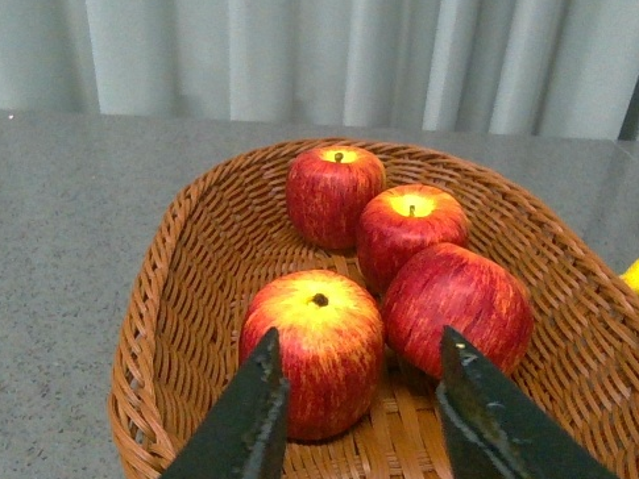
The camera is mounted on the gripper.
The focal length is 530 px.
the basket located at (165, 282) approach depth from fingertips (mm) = 130
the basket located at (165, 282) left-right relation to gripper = left
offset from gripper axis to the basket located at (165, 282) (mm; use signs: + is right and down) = -77, 87
